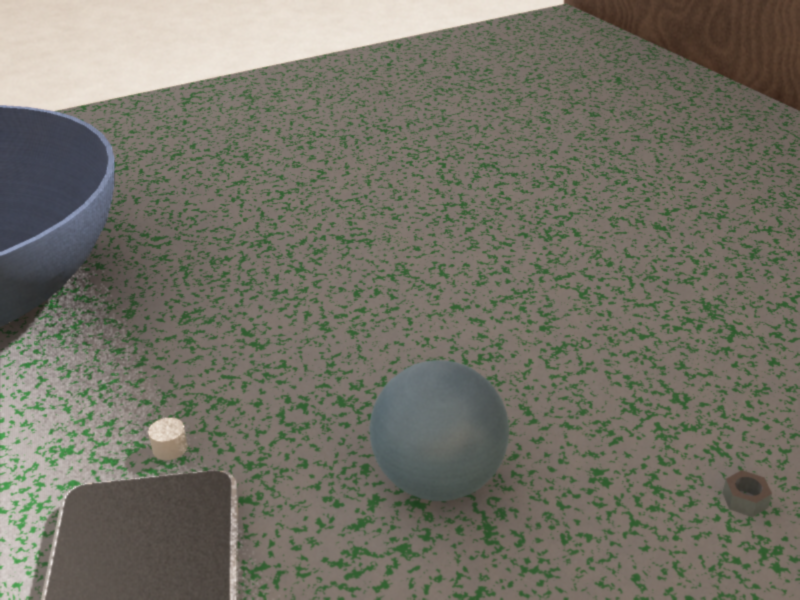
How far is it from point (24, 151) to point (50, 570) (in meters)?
0.298

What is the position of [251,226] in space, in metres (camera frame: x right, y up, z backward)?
(-0.090, 0.044, -0.595)

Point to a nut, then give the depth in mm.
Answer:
(749, 486), 408 mm

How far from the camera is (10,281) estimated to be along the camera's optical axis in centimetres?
45.4

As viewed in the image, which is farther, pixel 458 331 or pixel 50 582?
pixel 458 331

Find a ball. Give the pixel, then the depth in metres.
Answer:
[439, 430], 0.374 metres

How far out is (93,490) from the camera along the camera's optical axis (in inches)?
15.98

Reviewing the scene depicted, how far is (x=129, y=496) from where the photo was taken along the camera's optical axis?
0.403 meters

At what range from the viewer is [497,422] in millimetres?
386

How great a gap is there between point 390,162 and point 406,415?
314mm

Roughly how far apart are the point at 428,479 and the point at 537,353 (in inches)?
5.13

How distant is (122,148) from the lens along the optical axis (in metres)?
0.686

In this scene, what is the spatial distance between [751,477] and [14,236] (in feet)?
1.385

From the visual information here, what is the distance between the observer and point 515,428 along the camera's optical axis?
0.444m

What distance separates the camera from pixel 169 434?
1.404 ft

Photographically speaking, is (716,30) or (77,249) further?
(716,30)

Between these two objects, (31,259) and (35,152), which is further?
(35,152)

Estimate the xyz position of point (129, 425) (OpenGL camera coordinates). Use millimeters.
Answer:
(-124, -57, -451)

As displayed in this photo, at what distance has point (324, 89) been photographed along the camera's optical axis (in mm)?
765
